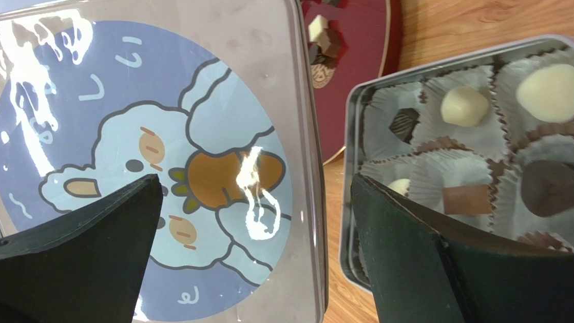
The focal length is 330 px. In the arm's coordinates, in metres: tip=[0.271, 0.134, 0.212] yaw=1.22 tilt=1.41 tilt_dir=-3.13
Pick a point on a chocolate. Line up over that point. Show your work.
Chocolate: pixel (550, 93)
Going straight down, the gripper lands at: (255, 179)
Gap right in the image ≈ 0.042 m
Gap up in the image ≈ 0.056 m
Image right, in the arm's axes = (cos(yaw), sin(yaw)) = (cos(1.22), sin(1.22)) = (0.344, 0.939)
Image up, in the arm's axes = (-sin(yaw), cos(yaw)) = (-0.939, 0.344)
Move = gap right · image right + gap up · image up = 0.042 · (0.344, 0.939) + 0.056 · (-0.939, 0.344) = (-0.038, 0.059) m
New position = tip + move = (0.271, 0.134) + (-0.038, 0.059) = (0.233, 0.193) m
Length of the move = √((-0.038)² + 0.059²) = 0.070 m
Lined up before the move (within 0.02 m)? 0.070 ≥ 0.02, so no
